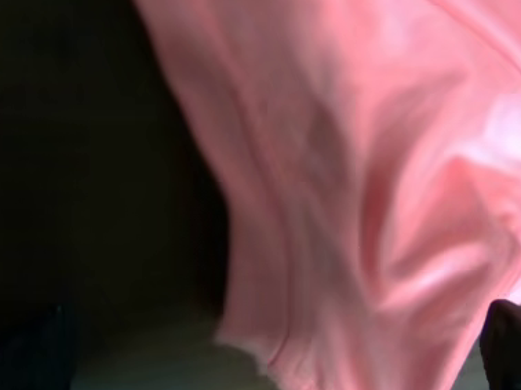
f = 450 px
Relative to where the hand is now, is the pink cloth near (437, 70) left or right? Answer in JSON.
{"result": "right"}
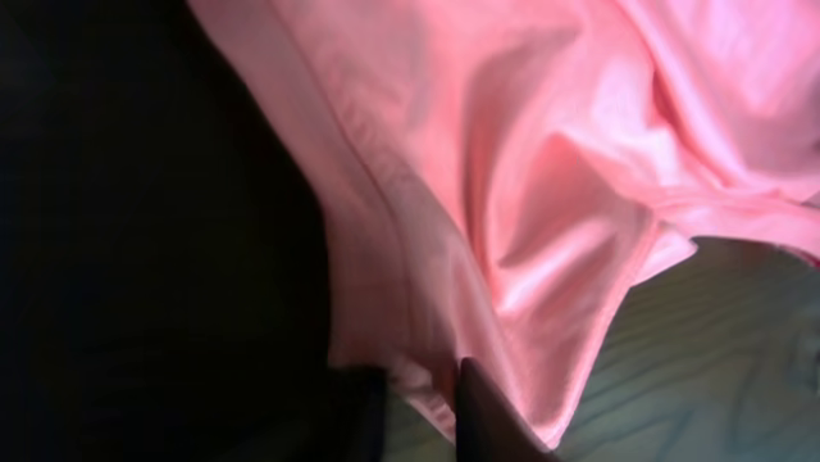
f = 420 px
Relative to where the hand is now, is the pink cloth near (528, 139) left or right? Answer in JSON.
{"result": "right"}
